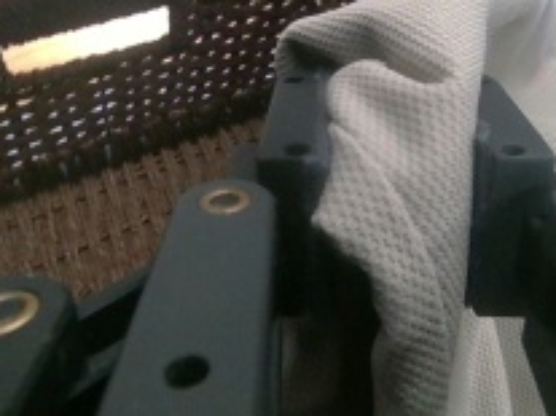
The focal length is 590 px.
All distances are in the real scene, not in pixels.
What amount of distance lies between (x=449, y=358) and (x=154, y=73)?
279 mm

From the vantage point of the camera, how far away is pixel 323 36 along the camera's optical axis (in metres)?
0.107

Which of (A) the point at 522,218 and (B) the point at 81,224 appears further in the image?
(B) the point at 81,224

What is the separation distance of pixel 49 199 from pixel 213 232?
11.07 inches

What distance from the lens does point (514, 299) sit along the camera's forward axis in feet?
0.294

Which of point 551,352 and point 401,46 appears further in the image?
point 401,46

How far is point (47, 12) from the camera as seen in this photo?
0.269 metres

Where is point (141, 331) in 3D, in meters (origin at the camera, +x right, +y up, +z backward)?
(-0.013, -0.012, -0.060)

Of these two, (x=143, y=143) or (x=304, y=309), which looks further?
(x=143, y=143)

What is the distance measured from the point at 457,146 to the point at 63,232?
0.271 m

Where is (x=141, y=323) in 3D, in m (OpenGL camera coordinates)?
(-0.014, -0.011, -0.061)

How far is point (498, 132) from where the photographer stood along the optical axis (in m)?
0.088

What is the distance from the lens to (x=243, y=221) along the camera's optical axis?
75 millimetres

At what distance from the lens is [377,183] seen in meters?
0.085

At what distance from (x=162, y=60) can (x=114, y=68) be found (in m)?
0.026

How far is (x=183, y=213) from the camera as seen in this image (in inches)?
3.05

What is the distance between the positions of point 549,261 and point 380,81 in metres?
0.040

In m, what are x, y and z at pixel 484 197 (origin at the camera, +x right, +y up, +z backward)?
(0.031, 0.002, -0.085)

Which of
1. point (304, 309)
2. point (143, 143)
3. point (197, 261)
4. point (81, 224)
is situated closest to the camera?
point (197, 261)

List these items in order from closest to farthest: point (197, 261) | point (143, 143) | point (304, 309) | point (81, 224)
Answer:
point (197, 261), point (304, 309), point (81, 224), point (143, 143)

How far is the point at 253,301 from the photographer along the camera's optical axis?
0.205ft

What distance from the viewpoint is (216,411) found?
51 mm
